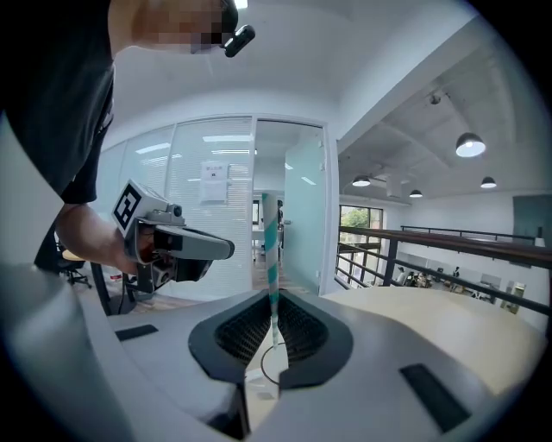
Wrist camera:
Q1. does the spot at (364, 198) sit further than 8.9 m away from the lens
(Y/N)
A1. N

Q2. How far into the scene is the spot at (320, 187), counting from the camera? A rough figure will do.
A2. 1.5 m

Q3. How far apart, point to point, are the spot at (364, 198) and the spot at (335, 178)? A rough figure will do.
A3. 3.8 m

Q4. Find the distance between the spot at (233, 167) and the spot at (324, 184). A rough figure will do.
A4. 1.1 m

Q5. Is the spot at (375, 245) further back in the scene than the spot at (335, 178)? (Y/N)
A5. Y

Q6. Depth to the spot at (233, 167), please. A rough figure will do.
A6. 1.4 m

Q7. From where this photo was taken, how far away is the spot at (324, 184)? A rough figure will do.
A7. 1.5 m

